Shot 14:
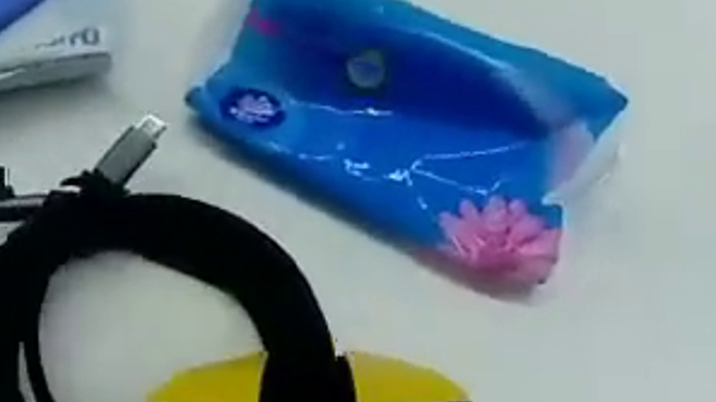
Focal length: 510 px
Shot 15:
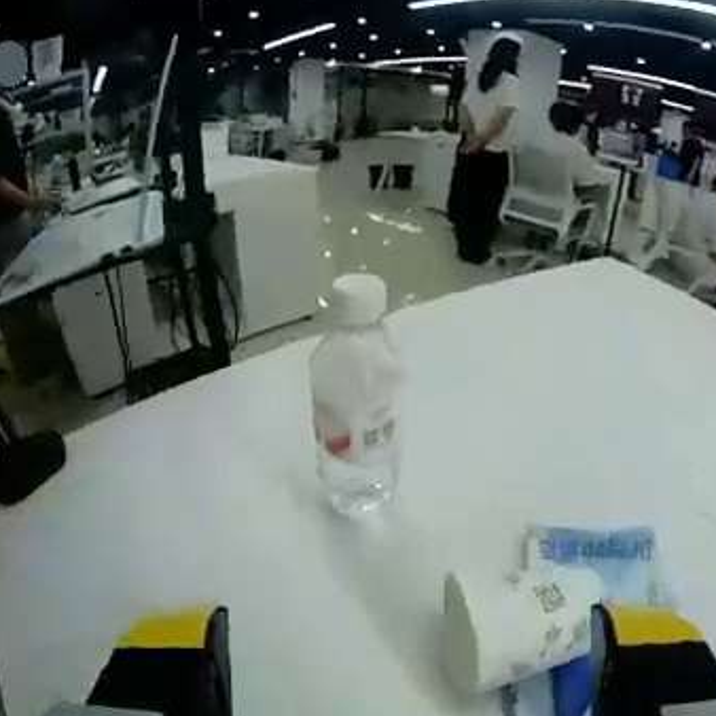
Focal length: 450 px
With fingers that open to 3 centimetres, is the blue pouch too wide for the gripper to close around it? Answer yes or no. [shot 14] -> yes
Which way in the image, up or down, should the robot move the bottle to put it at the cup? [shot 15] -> down
